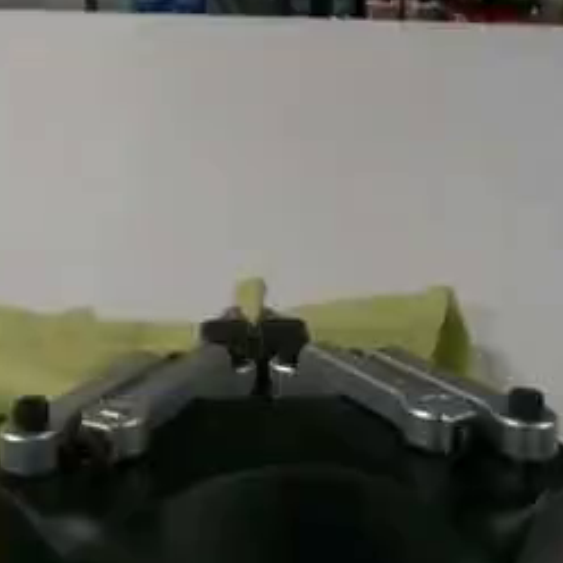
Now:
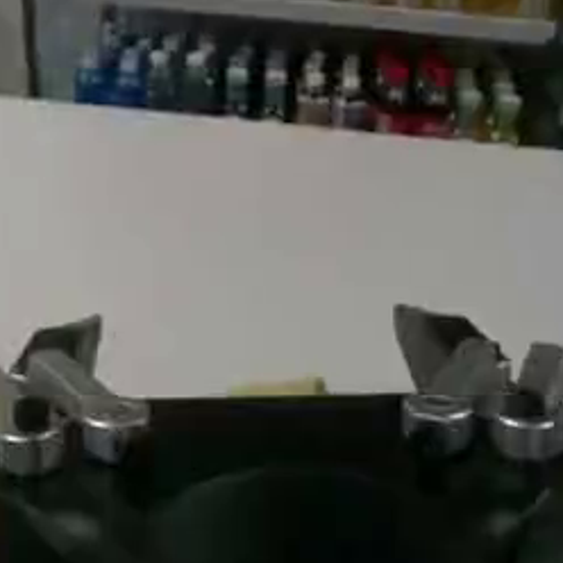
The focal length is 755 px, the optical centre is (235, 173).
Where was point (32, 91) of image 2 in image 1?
[87, 10]
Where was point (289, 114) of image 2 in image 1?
[357, 16]
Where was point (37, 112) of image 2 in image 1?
[87, 25]
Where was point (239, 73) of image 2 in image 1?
out of view
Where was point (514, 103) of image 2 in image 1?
out of view
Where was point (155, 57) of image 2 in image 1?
out of view
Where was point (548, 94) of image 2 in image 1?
out of view
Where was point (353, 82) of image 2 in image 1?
out of view
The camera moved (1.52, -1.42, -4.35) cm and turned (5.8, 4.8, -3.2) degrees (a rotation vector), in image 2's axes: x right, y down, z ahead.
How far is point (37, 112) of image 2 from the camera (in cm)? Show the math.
Match in image 1: (87, 25)
Lens distortion: small
Corrected for the turn = (87, 25) rotated by (-5.8, -4.8, 3.2) degrees = (29, 91)
Shift in y = 91 - 112 = -21 px
Pixels from centre = 91 - 173 = -82 px
Depth = (focal length * move down - pixels from centre * move ahead) / shift = (755 * (-1.42) - (-82) * (-4.35)) / (-21) = (-1072.1 - 356.7) / (-21) = -1428.8 / (-21) = 68.0 cm
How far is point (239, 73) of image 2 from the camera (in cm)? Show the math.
Match in image 1: out of view, so can't triangulate
Depth ~ 143.0 cm
